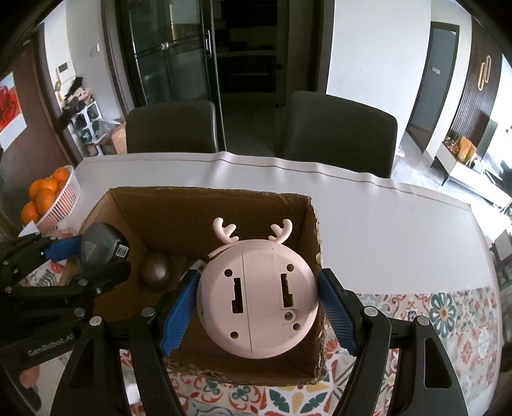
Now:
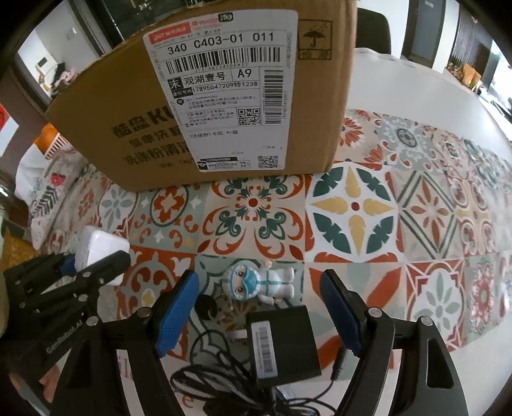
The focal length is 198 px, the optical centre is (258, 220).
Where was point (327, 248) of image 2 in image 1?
[274, 409]
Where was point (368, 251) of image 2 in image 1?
[301, 412]
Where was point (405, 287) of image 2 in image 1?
out of view
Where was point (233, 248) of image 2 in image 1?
[214, 400]
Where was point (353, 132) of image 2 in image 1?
hidden
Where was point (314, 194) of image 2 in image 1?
hidden
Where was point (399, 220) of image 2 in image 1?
[331, 394]
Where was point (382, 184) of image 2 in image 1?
[327, 370]
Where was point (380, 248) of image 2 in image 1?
[310, 410]
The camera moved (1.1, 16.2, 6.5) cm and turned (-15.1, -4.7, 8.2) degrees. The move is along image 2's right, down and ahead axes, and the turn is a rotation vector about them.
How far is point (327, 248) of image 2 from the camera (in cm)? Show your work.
In image 1: (274, 409)
Lens distortion: too large to triangulate
Depth by eye ≈ 15.2 cm
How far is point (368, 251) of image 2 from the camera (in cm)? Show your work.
In image 1: (301, 412)
Lens distortion: too large to triangulate
Depth by eye ≈ 14.5 cm
